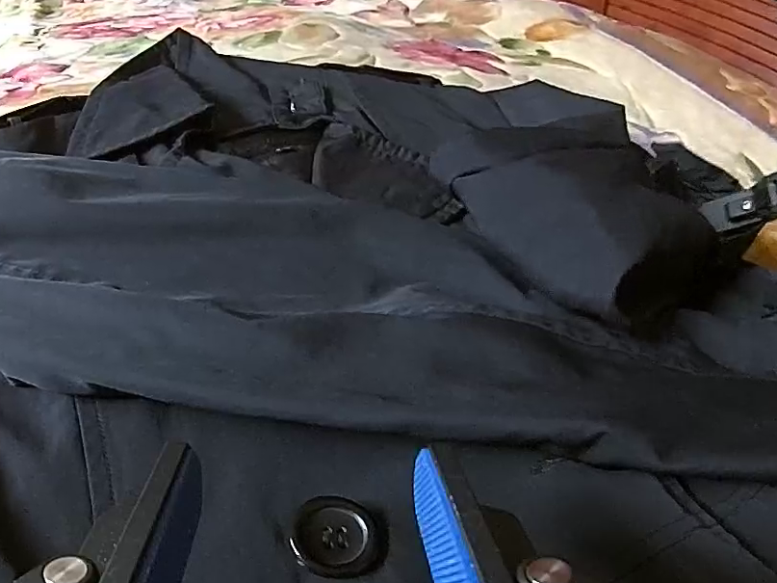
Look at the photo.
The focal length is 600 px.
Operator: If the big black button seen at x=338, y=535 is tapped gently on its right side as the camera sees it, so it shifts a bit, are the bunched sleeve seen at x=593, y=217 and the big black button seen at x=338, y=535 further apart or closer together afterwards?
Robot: Further apart.
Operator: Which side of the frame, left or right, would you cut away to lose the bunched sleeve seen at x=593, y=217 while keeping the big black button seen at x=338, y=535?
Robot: Right.
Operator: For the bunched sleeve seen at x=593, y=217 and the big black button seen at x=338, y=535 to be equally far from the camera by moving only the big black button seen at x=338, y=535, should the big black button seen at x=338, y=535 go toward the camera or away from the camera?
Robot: Away from the camera.
